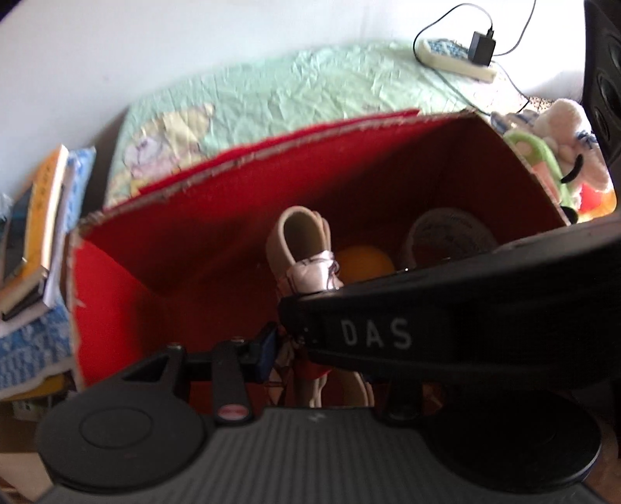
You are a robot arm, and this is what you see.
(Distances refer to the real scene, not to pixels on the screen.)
Going straight from pixel (x=184, y=300) to pixel (x=186, y=272) covers 3.6 centimetres.
Looking at pixel (x=275, y=127) and pixel (x=184, y=300), what sits nearer the lens is pixel (x=184, y=300).
The distance from the camera to pixel (x=186, y=272) is 22.6 centimetres.
